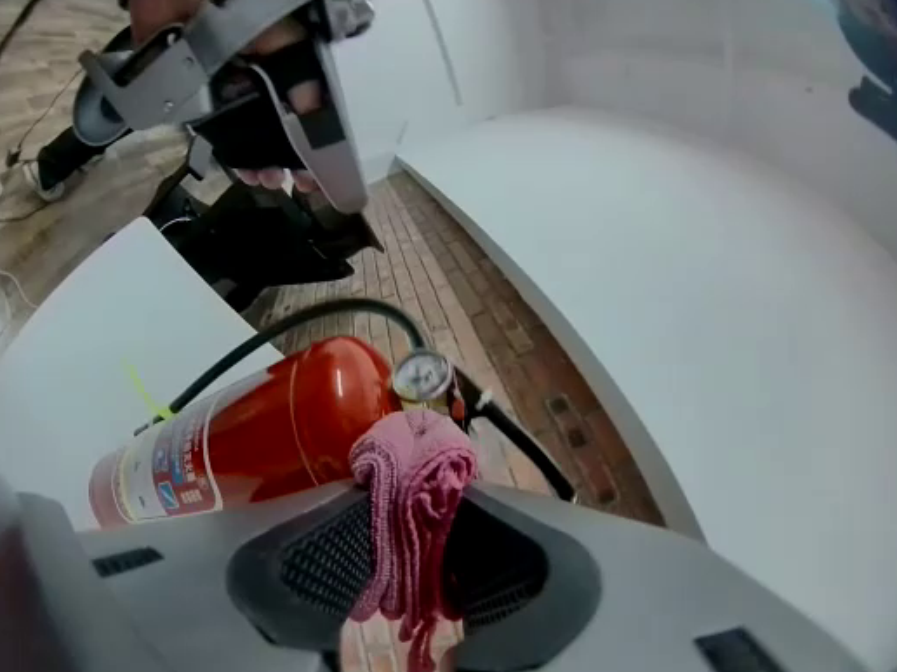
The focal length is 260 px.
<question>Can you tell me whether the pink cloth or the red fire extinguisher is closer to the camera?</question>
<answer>The pink cloth is the nearer one.</answer>
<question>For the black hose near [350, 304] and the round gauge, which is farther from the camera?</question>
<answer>The black hose, I'd say.</answer>
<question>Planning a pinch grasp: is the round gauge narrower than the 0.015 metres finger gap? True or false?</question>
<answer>false</answer>
